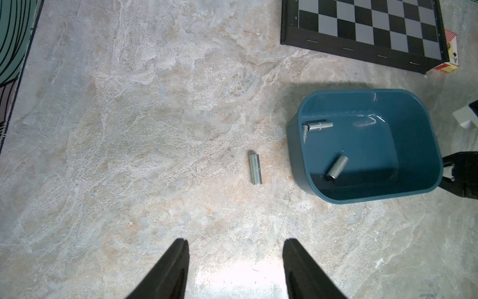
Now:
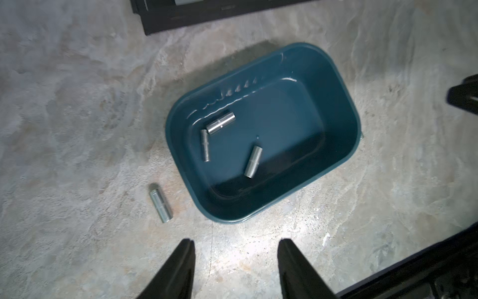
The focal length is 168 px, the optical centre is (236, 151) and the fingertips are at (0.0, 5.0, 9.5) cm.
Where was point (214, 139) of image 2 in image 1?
[309, 137]
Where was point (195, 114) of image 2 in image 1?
[304, 111]
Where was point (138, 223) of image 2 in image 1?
[230, 177]
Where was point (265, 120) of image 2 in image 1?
[351, 140]
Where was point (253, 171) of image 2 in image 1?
[336, 174]
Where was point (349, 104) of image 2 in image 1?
[435, 150]
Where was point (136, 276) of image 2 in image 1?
[214, 221]
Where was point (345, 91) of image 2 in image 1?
[434, 138]
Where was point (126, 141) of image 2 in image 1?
[242, 109]
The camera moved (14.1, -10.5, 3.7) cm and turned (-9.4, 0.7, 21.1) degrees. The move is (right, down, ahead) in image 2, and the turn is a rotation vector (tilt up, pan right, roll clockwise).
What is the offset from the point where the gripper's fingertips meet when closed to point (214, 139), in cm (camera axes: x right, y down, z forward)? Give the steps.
Same point in image 1: (309, 137)
Lens distortion: small
Corrected for the turn = (309, 137) rotated by (9.4, -0.7, -21.1) degrees = (294, 83)
Shift in x = 294 − 214 = 80 px
Pixels from centre = 294 − 236 = 58 px
Depth = (focal length × move right − pixels from centre × move ahead) / shift = (168 × 14.1 − 58 × 3.7) / 80 = (2368.8 − 214.6) / 80 = 2154.2 / 80 = 26.9 cm
Right of the camera ≈ -3.4 cm
Down from the camera ≈ -1.8 cm
Offset = (right, down, depth) − fingertips = (-3.4, -1.8, 26.9) − (0.0, 5.0, 9.5) = (-3.4, -6.8, 17.4) cm
Would the fingertips close on that exact spot? no
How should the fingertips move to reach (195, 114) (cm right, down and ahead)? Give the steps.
Same point in image 1: (304, 111)
Lens distortion: small
Corrected for the turn = (304, 111) rotated by (9.4, -0.7, -21.1) degrees = (281, 58)
Shift in x = 281 − 195 = 86 px
Pixels from centre = 281 − 236 = 45 px
Depth = (focal length × move right − pixels from centre × move ahead) / shift = (168 × 14.1 − 45 × 3.7) / 86 = (2368.8 − 166.5) / 86 = 2202.3 / 86 = 25.6 cm
Right of the camera ≈ -6.2 cm
Down from the camera ≈ -5.3 cm
Offset = (right, down, depth) − fingertips = (-6.2, -5.3, 25.6) − (0.0, 5.0, 9.5) = (-6.2, -10.3, 16.1) cm
Would the fingertips close on that exact spot? no
